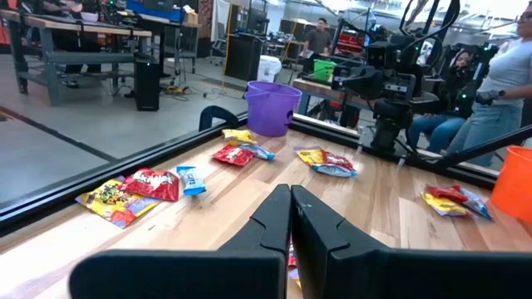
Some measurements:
When pixel columns are numbered from the left, which object has the smaller column index, the yellow candy packet at (237, 136) or the red wrapper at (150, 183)?

The red wrapper

Moving at the same steady speed straight from the camera, which could the gripper reach last, the red wrapper or the yellow sour-candy packet at (311, 154)?

The yellow sour-candy packet

If the red wrapper were pushed sideways until it fit snugly against the yellow candy packet at (237, 136), which way would it travel in the photo, left or right?

Right

Cropping away the upper part of the picture bit by bit, which of the yellow candy packet at (237, 136) or the red wrapper is the last to remain?

The red wrapper

